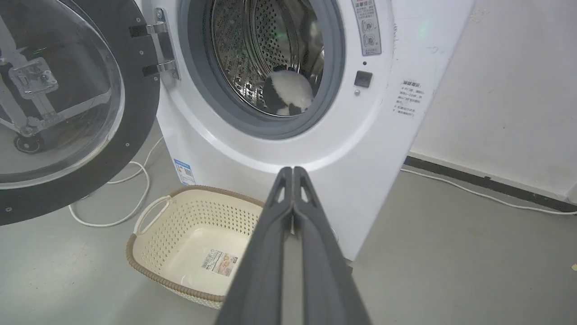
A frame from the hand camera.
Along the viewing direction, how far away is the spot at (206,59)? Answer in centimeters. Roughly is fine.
49 cm
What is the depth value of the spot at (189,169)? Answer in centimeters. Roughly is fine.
68 cm
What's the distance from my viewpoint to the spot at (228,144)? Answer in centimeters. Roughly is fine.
56 cm
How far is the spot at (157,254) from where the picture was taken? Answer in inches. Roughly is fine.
21 in
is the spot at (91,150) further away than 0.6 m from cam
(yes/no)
No
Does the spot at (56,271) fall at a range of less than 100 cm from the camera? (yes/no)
Yes
